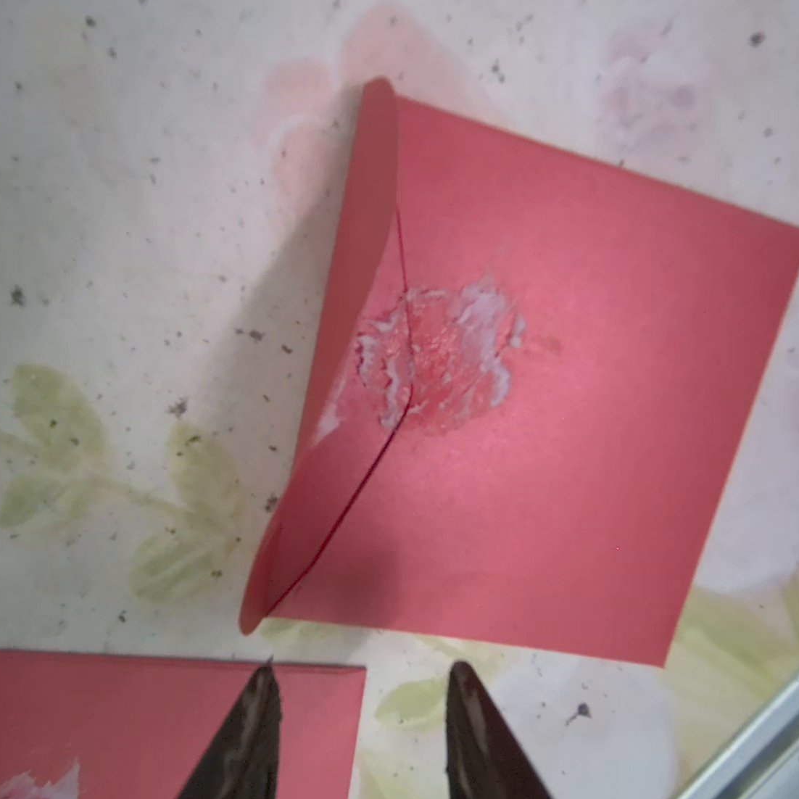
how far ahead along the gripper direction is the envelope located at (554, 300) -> ~48 mm
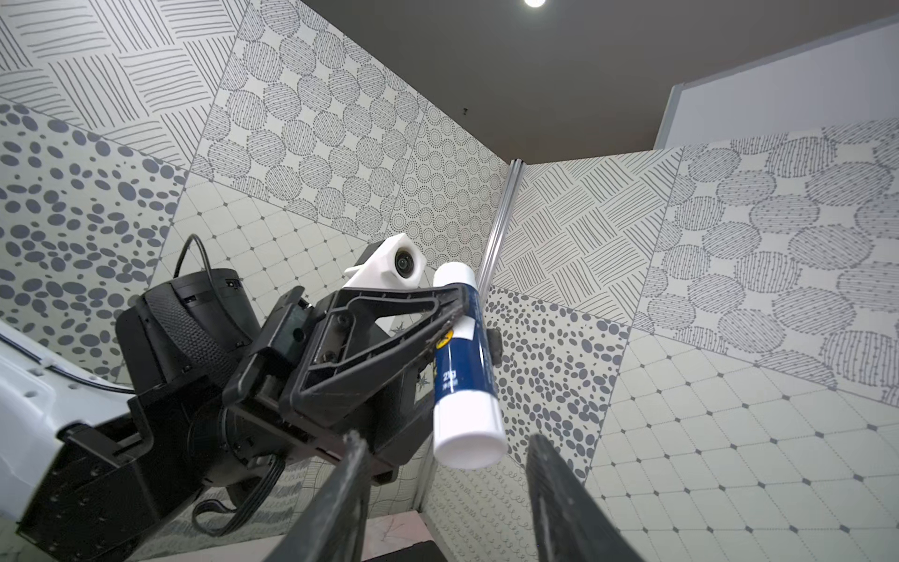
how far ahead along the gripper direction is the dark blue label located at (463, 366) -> ~29 mm
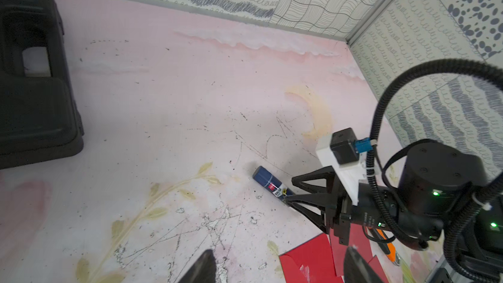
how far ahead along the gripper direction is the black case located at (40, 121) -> ~128 mm
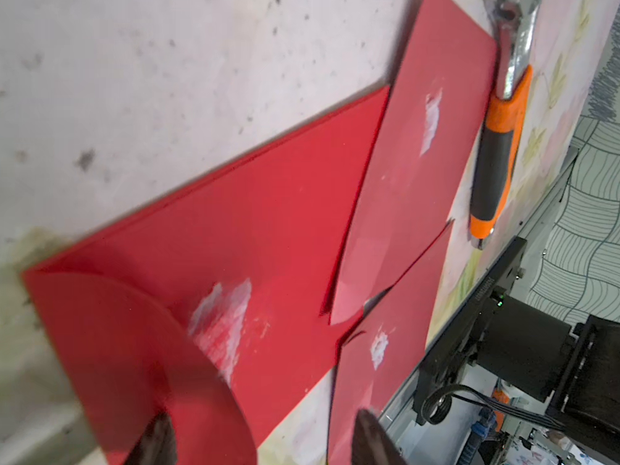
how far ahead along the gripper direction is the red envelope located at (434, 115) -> ~99 mm
